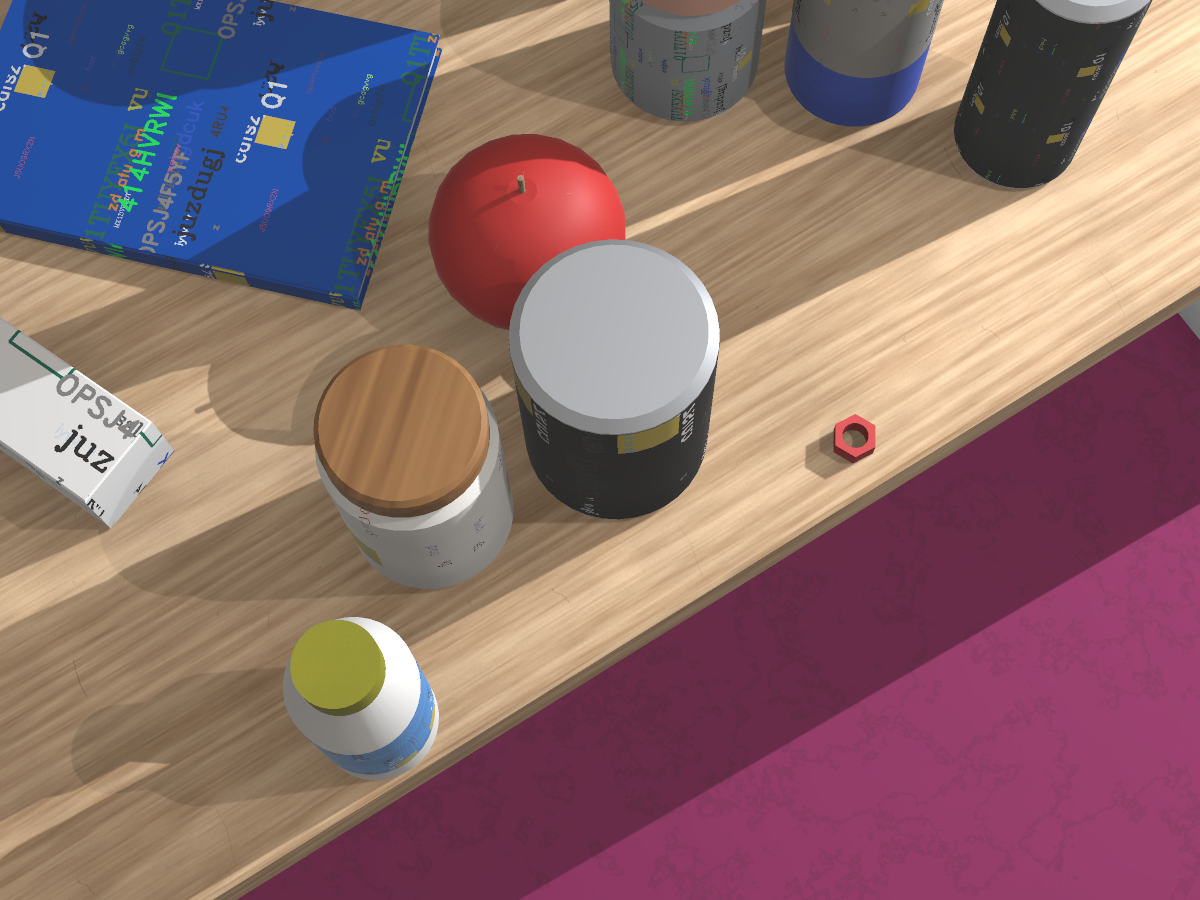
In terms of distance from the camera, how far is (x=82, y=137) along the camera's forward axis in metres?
0.735

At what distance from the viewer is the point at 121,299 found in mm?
722

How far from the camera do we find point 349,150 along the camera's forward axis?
73.1 cm

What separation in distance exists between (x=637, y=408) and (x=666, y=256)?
5.9 cm

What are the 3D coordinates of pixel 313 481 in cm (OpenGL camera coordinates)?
(-11.7, -1.3, -69.4)

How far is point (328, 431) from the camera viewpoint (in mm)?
587

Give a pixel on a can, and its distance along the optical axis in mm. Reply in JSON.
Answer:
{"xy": [615, 376], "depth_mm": 589}

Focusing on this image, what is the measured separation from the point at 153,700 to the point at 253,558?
0.221ft

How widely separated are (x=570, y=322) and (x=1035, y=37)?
205mm

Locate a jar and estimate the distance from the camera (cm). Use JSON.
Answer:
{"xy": [415, 465], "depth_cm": 58.2}

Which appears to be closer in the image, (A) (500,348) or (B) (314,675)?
(B) (314,675)

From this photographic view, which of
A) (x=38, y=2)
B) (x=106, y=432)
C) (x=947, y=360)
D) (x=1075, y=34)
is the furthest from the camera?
(x=38, y=2)

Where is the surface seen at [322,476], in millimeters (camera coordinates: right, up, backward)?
(-98, -9, -602)

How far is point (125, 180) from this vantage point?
0.728 m

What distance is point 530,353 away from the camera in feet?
1.943

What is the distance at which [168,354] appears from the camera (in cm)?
71.4

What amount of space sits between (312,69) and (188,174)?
0.071 meters

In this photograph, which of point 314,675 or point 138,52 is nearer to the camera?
point 314,675

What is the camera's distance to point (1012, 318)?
28.06 inches
